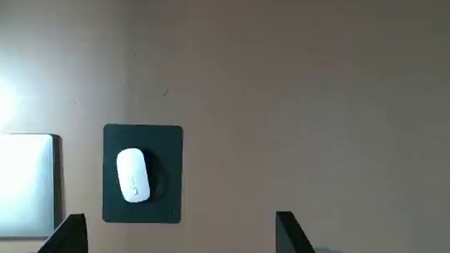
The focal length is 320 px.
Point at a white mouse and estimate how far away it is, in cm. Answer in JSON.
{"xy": [133, 177], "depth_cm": 63.7}
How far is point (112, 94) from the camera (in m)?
0.658
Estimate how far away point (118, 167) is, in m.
0.645
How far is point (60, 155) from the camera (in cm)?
66.1
